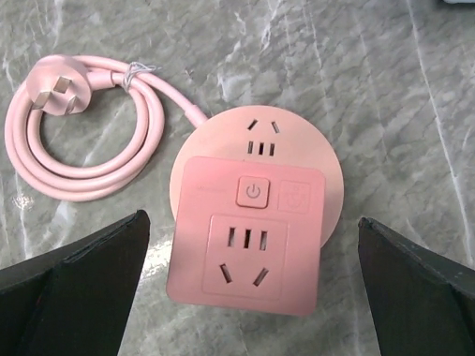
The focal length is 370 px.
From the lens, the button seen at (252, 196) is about 6 inches away.
